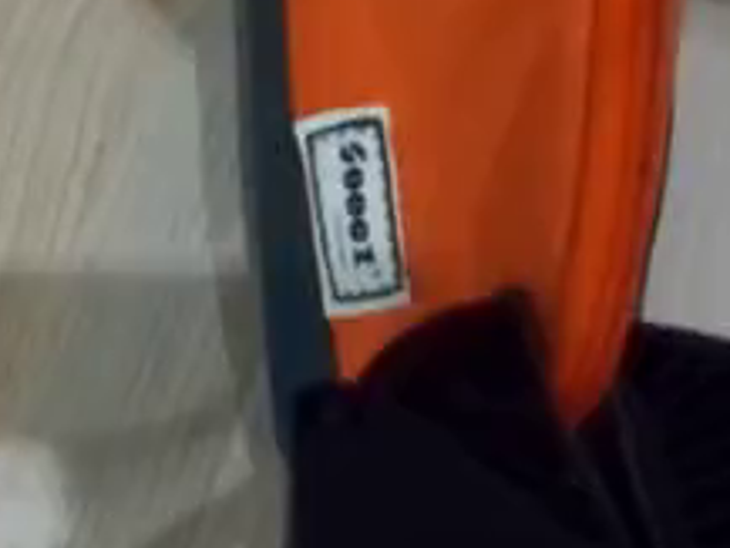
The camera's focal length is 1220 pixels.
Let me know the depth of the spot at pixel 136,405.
25.3 cm
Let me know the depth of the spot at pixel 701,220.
30.0 cm
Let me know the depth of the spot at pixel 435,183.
20.9 cm
